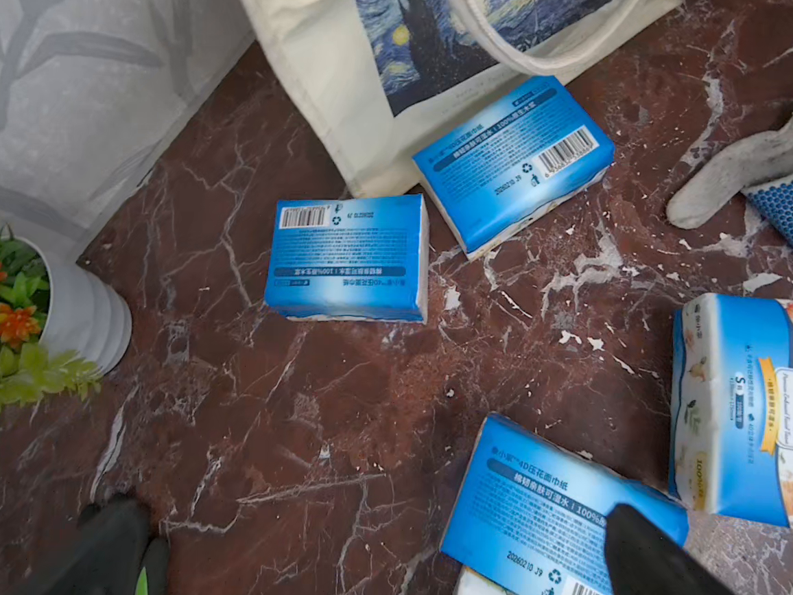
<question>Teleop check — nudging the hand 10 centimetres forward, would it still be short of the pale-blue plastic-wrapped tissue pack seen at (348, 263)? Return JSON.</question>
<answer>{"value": true}</answer>
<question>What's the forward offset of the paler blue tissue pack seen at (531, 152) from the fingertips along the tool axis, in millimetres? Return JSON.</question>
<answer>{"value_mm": 298}</answer>
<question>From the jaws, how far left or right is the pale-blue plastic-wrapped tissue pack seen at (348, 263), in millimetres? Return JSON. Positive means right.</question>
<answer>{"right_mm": -22}</answer>
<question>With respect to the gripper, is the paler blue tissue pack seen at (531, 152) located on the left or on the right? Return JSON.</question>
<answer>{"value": "right"}</answer>
